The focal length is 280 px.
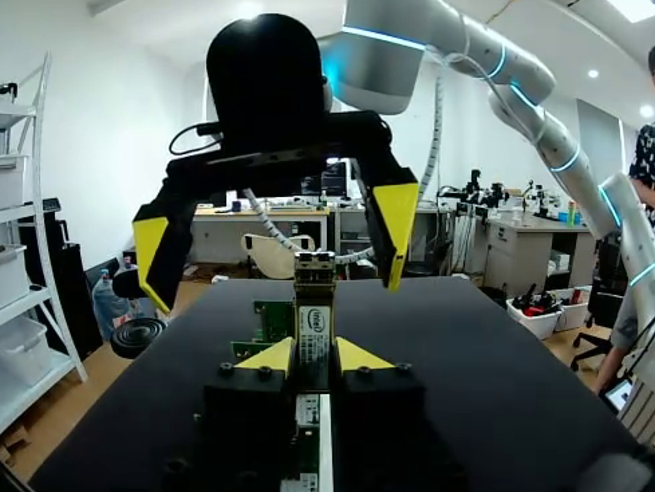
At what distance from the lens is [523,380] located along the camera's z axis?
303 millimetres

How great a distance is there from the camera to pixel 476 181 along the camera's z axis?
6.979 ft

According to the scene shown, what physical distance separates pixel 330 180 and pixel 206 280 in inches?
64.88

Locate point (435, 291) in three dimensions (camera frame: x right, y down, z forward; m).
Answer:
(0.264, 0.112, 0.644)

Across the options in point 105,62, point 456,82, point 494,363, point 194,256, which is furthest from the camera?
point 194,256

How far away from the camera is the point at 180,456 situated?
0.203 metres

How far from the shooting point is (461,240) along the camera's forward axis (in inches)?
102.81

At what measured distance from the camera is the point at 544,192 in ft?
7.729

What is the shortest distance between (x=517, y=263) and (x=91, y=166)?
130.85 inches

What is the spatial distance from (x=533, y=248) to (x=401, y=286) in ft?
5.198

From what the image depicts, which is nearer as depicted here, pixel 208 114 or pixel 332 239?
pixel 332 239

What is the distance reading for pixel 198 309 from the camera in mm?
550

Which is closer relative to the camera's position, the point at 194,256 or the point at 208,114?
the point at 208,114

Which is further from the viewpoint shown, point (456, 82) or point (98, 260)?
point (456, 82)

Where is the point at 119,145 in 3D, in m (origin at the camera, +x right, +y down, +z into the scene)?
(-1.879, -0.899, 1.929)

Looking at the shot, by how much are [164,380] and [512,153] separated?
3.646 meters

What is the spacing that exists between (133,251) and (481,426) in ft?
8.097

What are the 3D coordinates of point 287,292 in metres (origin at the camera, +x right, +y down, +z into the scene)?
(-0.095, 0.112, 0.660)

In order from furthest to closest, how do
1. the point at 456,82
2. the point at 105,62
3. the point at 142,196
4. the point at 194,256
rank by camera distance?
the point at 194,256
the point at 456,82
the point at 142,196
the point at 105,62

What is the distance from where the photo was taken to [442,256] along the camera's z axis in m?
1.826

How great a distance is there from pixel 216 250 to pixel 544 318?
10.940 feet

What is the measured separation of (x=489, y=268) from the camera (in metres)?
1.964

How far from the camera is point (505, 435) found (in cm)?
22.0
